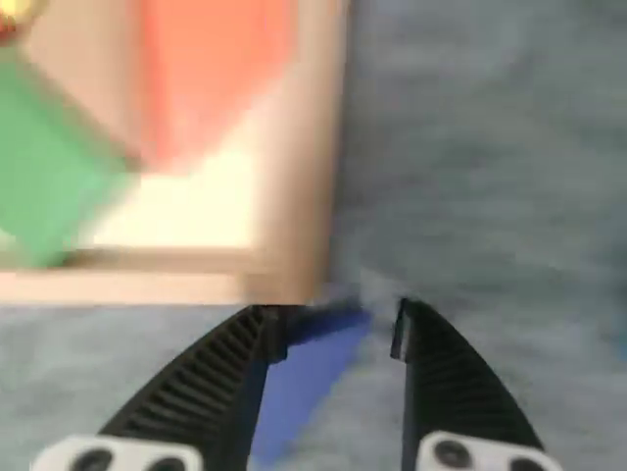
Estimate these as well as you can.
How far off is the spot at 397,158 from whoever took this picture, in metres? 0.100 m
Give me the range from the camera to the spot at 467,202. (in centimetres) 10.4 cm
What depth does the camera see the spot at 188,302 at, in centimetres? 10.9 cm
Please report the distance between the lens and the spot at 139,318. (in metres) 0.121 m
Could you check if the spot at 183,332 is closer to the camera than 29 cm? yes
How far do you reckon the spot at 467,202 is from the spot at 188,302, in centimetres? 7.2 cm
